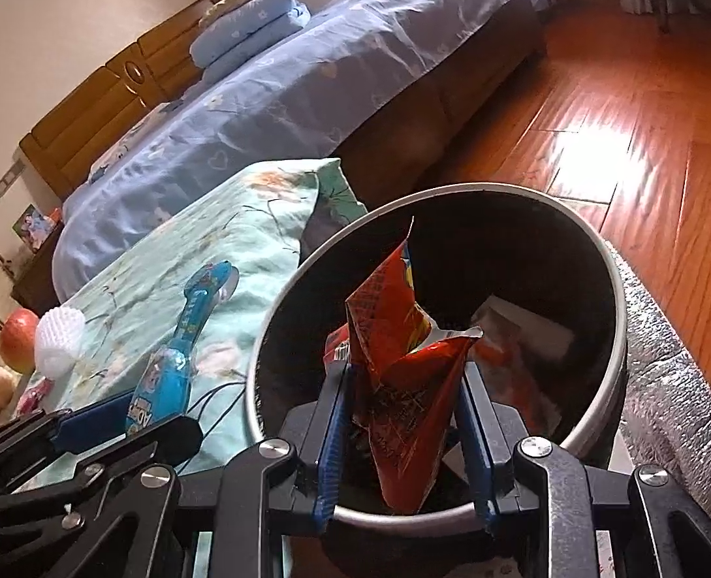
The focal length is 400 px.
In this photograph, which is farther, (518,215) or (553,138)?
(553,138)

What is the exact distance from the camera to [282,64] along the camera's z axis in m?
0.73

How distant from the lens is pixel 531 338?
263mm

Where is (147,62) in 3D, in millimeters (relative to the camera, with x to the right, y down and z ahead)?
(-1423, -1452, 2096)

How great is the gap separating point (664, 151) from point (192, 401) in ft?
3.51

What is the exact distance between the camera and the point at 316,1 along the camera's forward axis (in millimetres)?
1914

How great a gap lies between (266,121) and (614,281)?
693 mm

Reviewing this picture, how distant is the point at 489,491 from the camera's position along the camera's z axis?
0.229ft

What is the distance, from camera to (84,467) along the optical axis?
0.329ft

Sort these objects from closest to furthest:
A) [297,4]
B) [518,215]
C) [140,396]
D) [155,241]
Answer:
[140,396] → [518,215] → [155,241] → [297,4]

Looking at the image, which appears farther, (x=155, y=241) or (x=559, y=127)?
(x=559, y=127)

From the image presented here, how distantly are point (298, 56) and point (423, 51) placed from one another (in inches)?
13.88

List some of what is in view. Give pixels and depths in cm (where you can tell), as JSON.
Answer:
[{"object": "crumpled red snack wrapper", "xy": [401, 396], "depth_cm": 10.7}, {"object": "apple", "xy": [17, 340]}, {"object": "bin", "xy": [620, 317], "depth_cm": 13.4}, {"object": "blue bed", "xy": [294, 95], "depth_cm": 71.9}, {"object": "white foam net", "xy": [59, 340]}, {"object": "blue packet", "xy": [176, 369], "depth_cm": 15.3}]

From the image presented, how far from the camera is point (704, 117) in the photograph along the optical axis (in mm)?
715

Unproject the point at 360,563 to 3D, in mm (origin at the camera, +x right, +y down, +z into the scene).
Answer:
(-1, 128, 156)

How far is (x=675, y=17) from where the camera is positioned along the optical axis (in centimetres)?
109.8

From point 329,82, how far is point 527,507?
33.12 inches

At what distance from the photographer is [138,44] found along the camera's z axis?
6.639 feet
